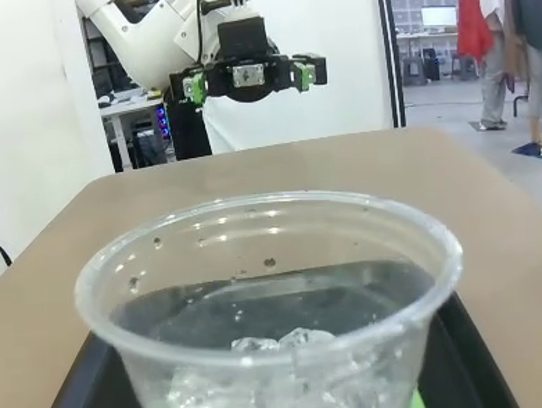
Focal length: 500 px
Operator: Which is at a greater distance from the camera, the spot at pixel column 313, row 128 or the spot at pixel column 90, row 214? Reply in plain English.
Robot: Checking the spot at pixel column 313, row 128 against the spot at pixel column 90, row 214, the farther from the camera turns out to be the spot at pixel column 313, row 128.
Operator: Which is at a greater distance from the camera, the spot at pixel column 442, row 165 or the spot at pixel column 114, row 385? Reply in plain English.
Robot: Checking the spot at pixel column 442, row 165 against the spot at pixel column 114, row 385, the farther from the camera turns out to be the spot at pixel column 442, row 165.
Operator: Which is at a greater distance from the camera, the spot at pixel column 505, row 360 or the spot at pixel column 499, row 14? Reply in plain English.
Robot: Checking the spot at pixel column 505, row 360 against the spot at pixel column 499, row 14, the farther from the camera turns out to be the spot at pixel column 499, row 14.
Operator: how far between the spot at pixel column 313, row 128 and the spot at pixel column 505, row 360
Report lengths in m. Reply in plain English.
Robot: A straight line from the spot at pixel column 313, row 128 to the spot at pixel column 505, row 360 would be 2.001 m long.
